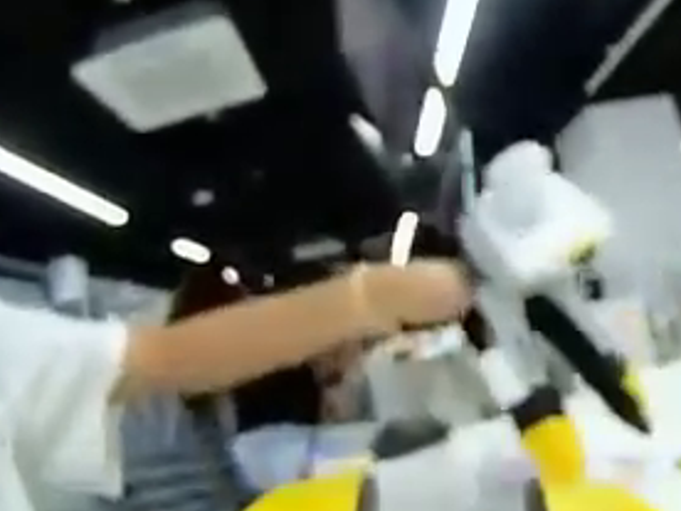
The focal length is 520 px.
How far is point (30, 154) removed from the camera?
3.60 m

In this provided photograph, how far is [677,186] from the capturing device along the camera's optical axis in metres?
3.60

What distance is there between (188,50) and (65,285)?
3272 millimetres

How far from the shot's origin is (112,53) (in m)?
2.52

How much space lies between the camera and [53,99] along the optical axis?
10.127ft

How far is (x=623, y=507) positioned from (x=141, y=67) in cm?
310.3

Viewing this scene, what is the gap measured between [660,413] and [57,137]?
162.43 inches

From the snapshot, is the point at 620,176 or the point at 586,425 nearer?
the point at 586,425

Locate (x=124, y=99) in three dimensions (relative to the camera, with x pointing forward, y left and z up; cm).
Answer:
(297.9, 138.2, 93.3)

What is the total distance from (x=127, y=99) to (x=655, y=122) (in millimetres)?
4057

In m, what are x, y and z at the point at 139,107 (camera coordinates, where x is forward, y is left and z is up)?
(3.097, 1.320, 0.915)

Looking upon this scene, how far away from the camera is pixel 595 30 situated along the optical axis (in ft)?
10.82

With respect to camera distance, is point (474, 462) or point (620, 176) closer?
point (474, 462)

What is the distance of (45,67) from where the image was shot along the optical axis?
275.6 cm

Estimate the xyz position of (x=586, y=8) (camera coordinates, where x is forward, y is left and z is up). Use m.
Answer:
(3.042, -1.617, 1.732)

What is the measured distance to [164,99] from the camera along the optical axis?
121.06 inches

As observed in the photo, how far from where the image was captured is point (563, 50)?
354.6 centimetres

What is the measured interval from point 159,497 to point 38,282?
16.778 ft

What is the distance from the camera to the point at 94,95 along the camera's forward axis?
2865mm

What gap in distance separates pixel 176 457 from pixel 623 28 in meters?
3.93
